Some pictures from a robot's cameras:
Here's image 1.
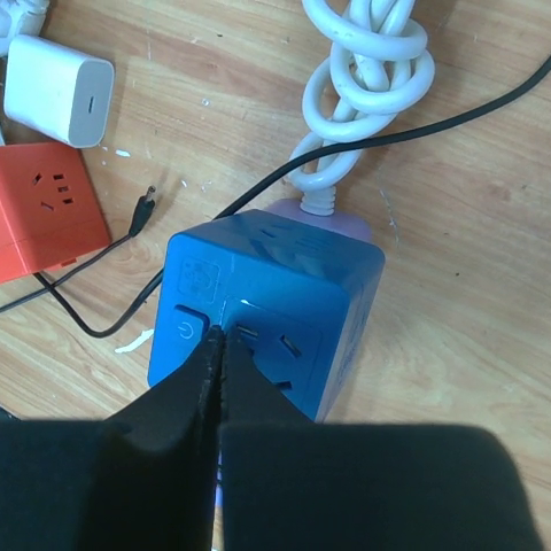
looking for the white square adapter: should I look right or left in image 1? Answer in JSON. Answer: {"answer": "left"}
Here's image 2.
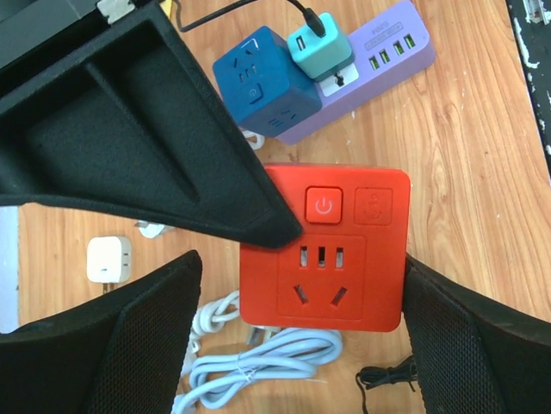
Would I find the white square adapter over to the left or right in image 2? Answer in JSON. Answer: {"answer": "left"}
